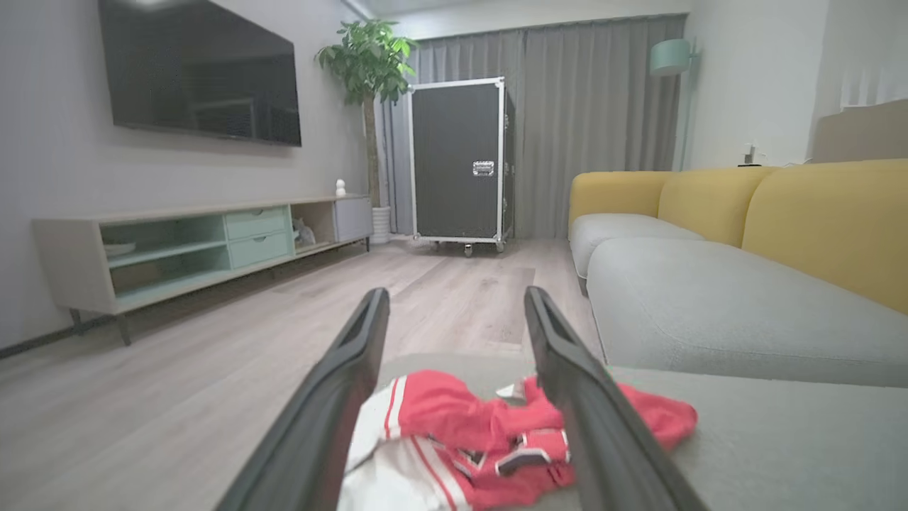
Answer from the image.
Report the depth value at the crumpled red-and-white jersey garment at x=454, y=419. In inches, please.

About 11.1in

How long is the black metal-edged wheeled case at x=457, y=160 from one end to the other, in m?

About 1.167m

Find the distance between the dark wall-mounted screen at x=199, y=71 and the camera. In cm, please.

About 173.9cm

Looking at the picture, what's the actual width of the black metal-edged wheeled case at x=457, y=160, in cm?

About 69.4cm

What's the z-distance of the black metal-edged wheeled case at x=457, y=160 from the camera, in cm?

About 257.7cm

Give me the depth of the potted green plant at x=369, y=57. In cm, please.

About 283.6cm

